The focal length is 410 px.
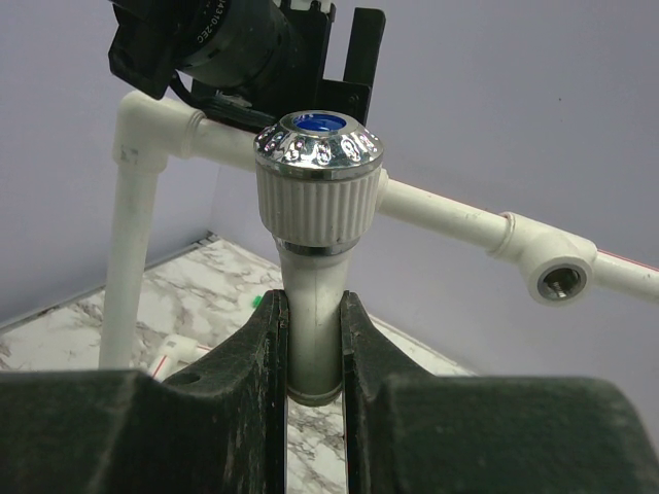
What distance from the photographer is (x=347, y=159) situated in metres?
0.10

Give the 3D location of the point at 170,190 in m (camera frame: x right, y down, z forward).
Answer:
(-0.315, -0.115, 0.781)

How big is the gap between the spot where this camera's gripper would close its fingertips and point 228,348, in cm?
5.9

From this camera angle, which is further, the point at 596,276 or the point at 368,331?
the point at 596,276

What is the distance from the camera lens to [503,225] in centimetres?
26.6

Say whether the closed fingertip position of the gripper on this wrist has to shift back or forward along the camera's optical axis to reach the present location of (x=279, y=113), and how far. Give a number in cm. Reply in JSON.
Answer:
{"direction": "forward", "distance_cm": 11.0}

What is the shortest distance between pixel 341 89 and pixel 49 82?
432mm

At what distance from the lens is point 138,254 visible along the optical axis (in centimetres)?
30.6

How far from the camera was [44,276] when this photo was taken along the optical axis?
0.61 metres

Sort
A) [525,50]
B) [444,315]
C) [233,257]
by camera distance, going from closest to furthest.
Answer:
[525,50] → [444,315] → [233,257]

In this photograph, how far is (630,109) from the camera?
1.848ft

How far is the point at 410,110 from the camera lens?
0.69 meters

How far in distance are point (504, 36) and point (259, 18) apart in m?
0.55

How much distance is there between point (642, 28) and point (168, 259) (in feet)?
2.77

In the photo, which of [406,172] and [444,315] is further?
[444,315]

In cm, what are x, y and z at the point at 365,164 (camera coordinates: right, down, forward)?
(0.8, -2.3, 10.6)

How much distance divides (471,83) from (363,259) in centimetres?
37.3

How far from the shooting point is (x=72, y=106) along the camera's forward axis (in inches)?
21.01

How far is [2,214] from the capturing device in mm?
514

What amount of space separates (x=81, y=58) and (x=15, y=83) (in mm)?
88

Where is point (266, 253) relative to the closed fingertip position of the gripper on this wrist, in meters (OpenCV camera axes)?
(-0.145, -0.011, 0.765)

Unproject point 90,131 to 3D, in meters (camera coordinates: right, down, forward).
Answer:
(-0.348, -0.170, 0.573)

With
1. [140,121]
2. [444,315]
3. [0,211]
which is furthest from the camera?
[444,315]

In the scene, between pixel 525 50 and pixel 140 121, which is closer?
pixel 140 121

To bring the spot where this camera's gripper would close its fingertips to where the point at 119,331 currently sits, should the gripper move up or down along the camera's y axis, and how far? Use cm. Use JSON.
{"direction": "down", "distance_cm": 4.8}

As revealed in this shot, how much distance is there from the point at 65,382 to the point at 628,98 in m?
0.72

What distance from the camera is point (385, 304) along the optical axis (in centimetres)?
83.2
